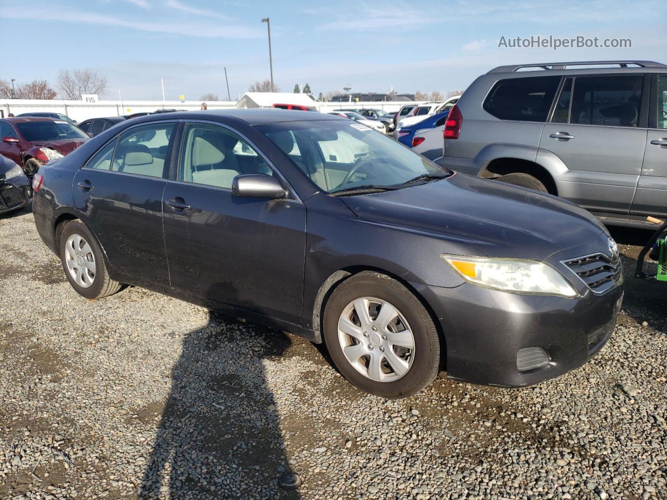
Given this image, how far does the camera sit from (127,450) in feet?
8.58

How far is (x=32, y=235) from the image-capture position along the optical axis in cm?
705

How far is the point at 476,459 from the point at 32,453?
86.8 inches

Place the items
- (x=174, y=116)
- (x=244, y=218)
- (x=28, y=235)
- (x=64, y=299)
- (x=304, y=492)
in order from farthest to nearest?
(x=28, y=235), (x=64, y=299), (x=174, y=116), (x=244, y=218), (x=304, y=492)

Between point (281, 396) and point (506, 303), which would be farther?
point (281, 396)

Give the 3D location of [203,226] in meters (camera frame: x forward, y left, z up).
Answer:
(3.52, 0.89, 0.16)

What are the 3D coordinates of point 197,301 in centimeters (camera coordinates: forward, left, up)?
(377, 99, -38)

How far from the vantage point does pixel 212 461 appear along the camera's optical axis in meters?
2.53

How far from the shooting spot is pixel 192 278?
3701mm

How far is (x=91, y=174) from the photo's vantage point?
14.2ft

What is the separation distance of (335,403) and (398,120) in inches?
797

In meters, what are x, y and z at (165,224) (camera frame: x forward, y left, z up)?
(3.72, 1.21, 0.19)

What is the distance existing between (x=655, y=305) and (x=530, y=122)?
8.00 ft

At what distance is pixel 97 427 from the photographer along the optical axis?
2.81 meters

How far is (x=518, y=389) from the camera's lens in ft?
10.2

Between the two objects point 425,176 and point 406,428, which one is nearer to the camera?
point 406,428

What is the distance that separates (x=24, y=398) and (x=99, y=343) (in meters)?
0.76

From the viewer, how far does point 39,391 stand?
3.17 metres

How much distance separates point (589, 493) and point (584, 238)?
1.36m

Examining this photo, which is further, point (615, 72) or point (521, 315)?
point (615, 72)

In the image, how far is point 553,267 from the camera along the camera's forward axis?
2.63 meters

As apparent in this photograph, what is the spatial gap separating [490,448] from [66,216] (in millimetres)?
3958

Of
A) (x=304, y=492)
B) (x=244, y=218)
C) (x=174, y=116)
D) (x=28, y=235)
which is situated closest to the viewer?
(x=304, y=492)
